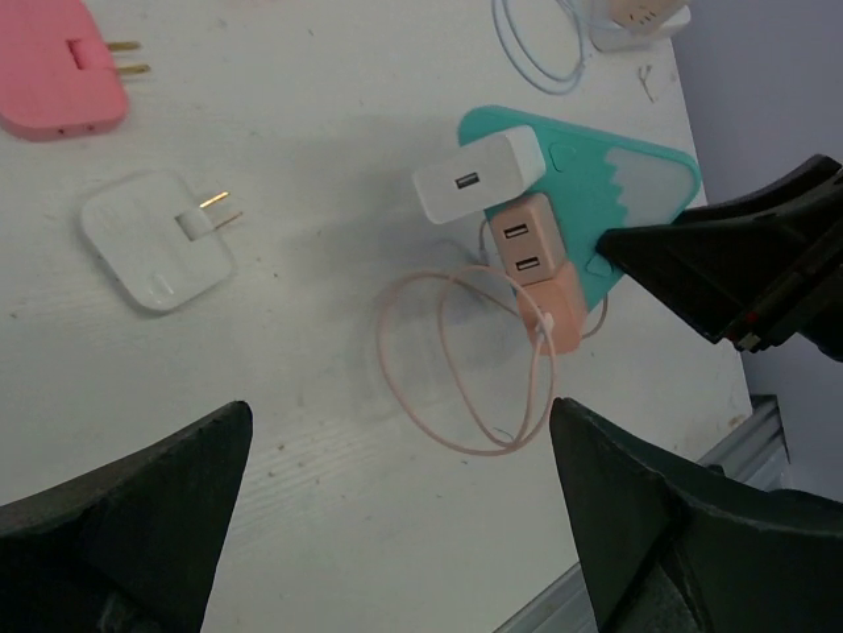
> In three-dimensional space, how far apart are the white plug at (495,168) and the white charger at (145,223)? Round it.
7 inches
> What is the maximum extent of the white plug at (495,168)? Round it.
3 inches
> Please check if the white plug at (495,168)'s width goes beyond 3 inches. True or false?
false
